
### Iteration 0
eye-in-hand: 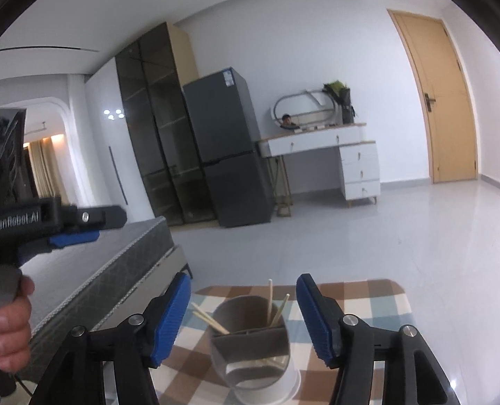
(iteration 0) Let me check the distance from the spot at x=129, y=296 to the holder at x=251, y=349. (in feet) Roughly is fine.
3 feet.
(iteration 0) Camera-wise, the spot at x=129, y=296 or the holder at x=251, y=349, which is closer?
The holder at x=251, y=349.

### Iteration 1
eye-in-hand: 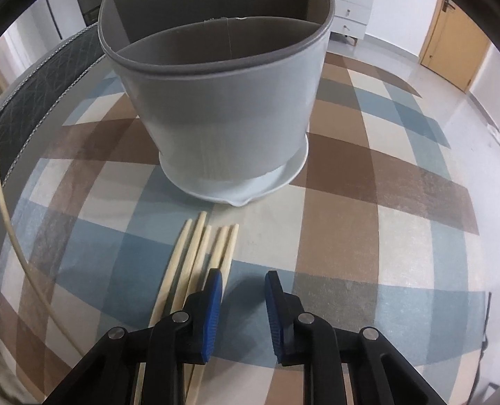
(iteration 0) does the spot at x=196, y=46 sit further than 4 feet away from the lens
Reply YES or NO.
YES.
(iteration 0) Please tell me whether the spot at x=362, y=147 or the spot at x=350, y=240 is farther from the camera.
The spot at x=362, y=147.
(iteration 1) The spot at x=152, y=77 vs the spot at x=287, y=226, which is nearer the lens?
The spot at x=152, y=77.
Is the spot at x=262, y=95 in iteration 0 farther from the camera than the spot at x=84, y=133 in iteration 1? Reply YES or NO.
YES.
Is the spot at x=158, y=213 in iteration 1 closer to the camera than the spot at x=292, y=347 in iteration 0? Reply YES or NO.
YES.
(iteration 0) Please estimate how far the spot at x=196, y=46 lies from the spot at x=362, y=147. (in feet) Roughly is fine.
7 feet.
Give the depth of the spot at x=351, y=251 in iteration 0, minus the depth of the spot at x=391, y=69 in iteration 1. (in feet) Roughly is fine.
3 feet.
